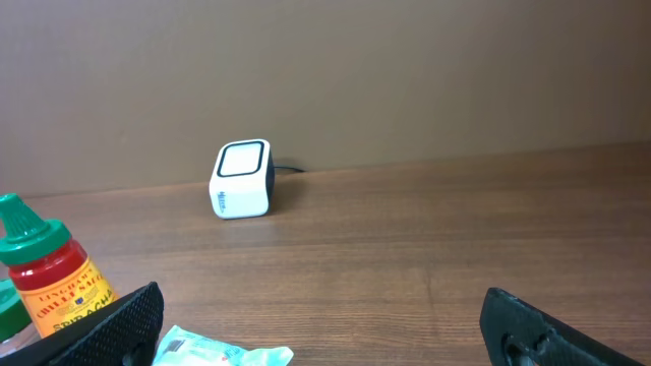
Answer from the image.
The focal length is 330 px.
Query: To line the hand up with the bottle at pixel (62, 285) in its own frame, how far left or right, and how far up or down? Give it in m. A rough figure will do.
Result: Left by 0.19 m, then down by 0.09 m.
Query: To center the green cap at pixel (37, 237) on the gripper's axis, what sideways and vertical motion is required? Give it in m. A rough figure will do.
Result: Left by 0.20 m, then down by 0.06 m.
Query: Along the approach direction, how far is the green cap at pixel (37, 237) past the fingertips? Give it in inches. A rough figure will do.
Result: ~5 in.
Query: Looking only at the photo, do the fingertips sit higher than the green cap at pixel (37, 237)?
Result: No.
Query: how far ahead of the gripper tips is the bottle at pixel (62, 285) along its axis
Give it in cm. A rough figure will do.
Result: ~11 cm.
